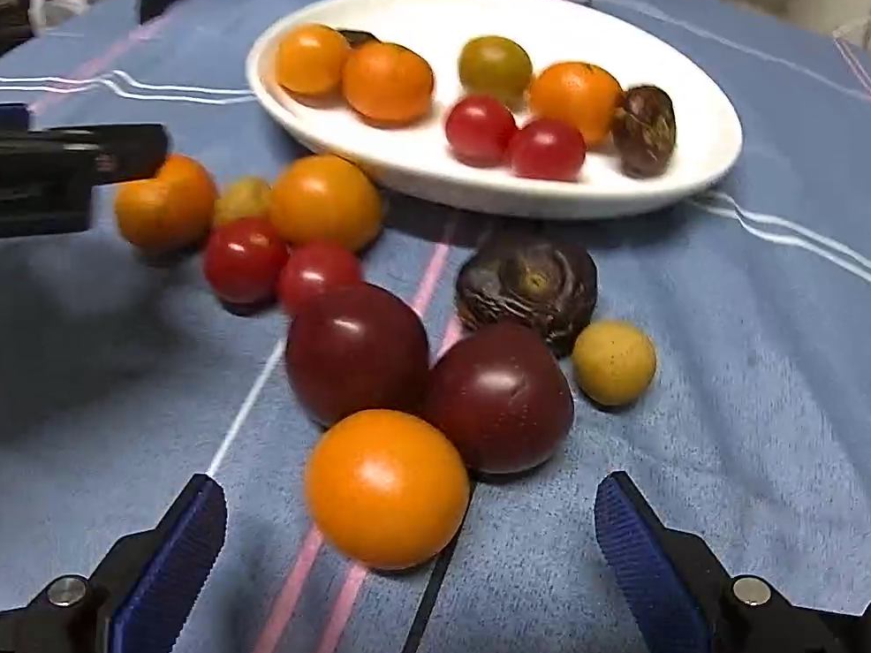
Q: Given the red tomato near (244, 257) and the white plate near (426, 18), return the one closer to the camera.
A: red tomato
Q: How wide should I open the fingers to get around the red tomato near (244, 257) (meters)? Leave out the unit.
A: 0.029
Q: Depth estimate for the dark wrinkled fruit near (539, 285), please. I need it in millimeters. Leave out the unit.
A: 165
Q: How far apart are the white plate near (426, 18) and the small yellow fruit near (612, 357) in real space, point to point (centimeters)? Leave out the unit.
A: 28.4
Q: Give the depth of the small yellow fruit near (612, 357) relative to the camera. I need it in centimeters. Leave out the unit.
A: 14.7
